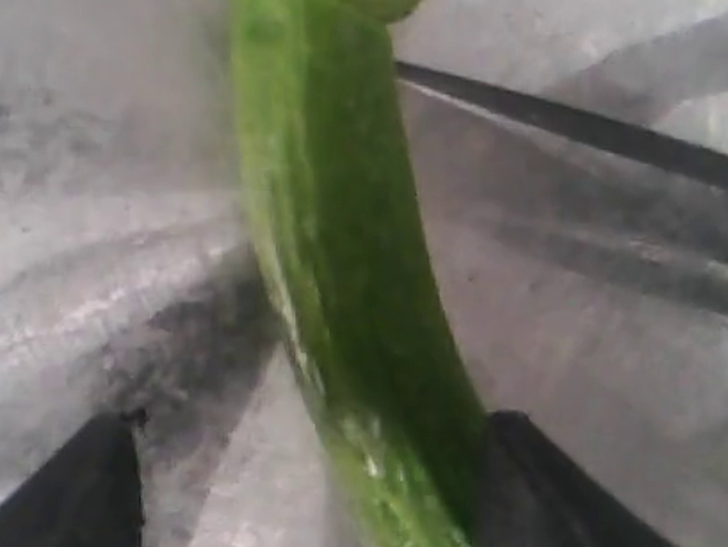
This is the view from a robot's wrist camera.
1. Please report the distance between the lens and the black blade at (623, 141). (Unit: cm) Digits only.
16
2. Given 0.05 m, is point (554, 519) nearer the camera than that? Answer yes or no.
no
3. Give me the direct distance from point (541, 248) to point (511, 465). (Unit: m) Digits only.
0.06
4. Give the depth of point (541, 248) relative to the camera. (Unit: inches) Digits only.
6
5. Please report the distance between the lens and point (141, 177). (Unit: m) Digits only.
0.13
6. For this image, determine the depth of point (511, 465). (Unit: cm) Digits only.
10
